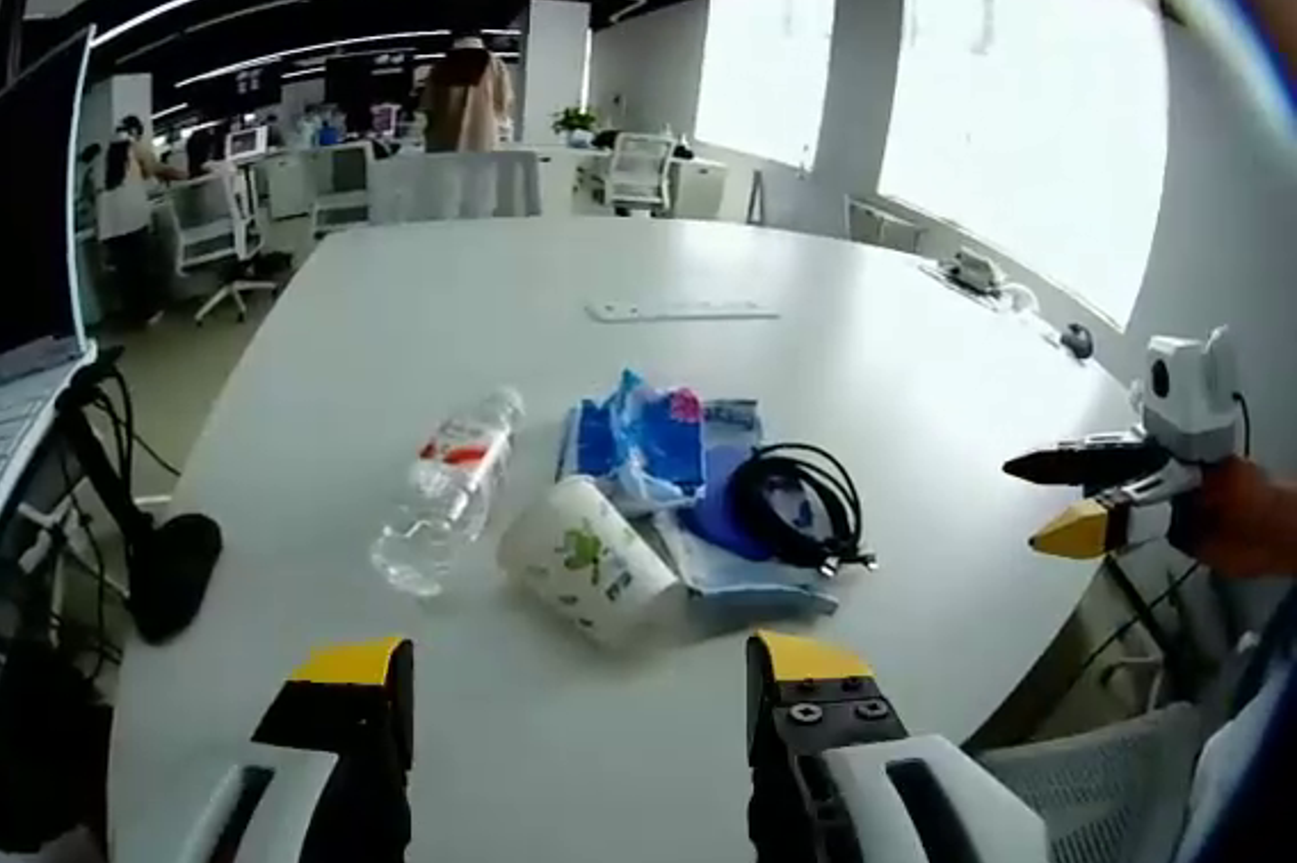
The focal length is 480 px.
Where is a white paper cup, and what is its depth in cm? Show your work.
Location: (569, 549)
Opposite edges: (530, 506), (638, 626)
Size in the image = √((638 - 530)² + (626 - 506)²) = 161 px
Real size ≈ 8.3 cm
Distance = focal length × real size / size in the image = 480 × 8.3 / 161 = 24.7 cm
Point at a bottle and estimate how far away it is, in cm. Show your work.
Location: (457, 471)
Opposite edges: (411, 467), (489, 505)
Size in the image = √((489 - 411)² + (505 - 467)²) = 87 px
Real size ≈ 5.2 cm
Distance = focal length × real size / size in the image = 480 × 5.2 / 87 = 28.7 cm
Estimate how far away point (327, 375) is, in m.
0.445
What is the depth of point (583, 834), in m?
0.162
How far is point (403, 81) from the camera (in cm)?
244.0
